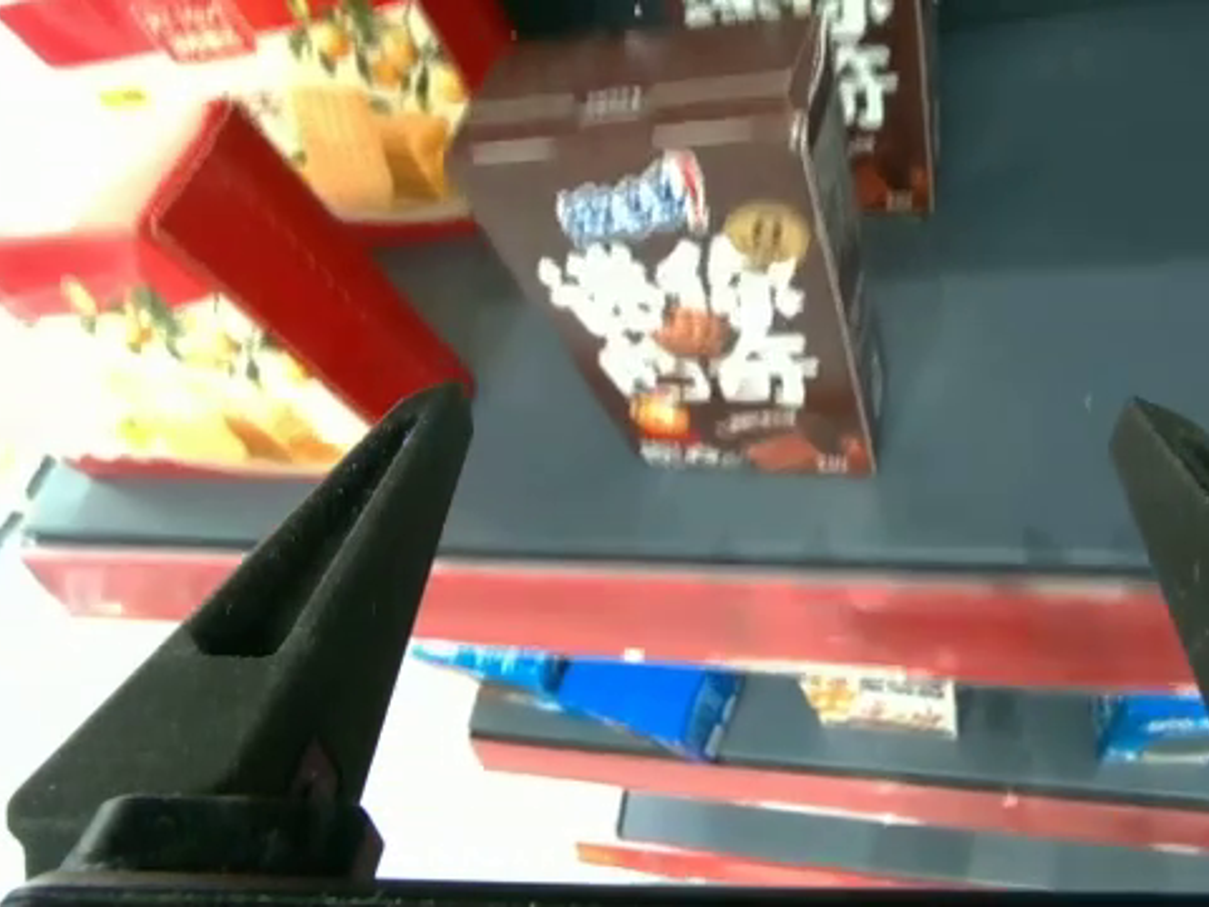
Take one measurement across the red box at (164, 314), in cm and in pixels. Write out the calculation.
Physical size ≈ 13.4 cm
Opposite edges: (37, 167), (301, 472)
Size in the image = √((301 - 37)² + (472 - 167)²) = 403 px
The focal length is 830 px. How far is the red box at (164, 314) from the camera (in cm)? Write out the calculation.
Depth = focal length · physical size / size in the image = 830 · 13.4 / 403 = 27.6 cm
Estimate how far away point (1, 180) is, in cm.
25.4
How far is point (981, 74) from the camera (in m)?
0.390
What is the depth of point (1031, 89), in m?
0.377
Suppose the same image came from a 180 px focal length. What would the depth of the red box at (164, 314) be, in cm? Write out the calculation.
Depth = focal length · physical size / size in the image = 180 · 13.4 / 403 = 6.0 cm
